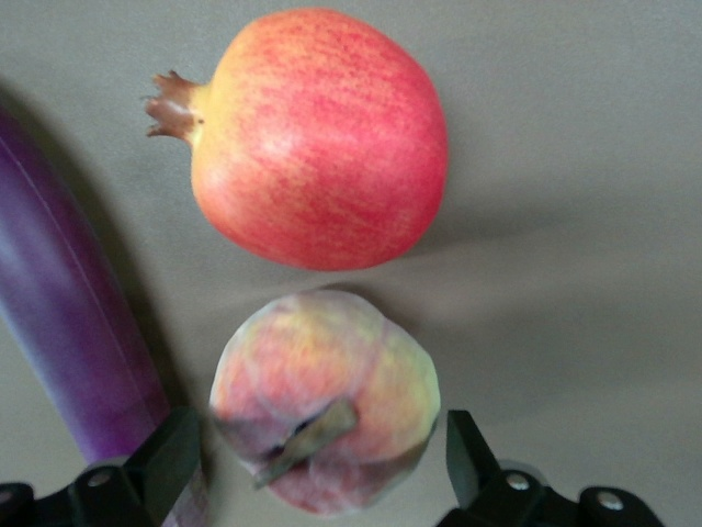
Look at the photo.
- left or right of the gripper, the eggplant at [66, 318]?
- left
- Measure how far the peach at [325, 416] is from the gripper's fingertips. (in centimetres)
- about 3.6 cm
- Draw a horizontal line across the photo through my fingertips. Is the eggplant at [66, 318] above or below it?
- above
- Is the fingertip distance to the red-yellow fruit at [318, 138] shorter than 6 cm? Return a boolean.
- false
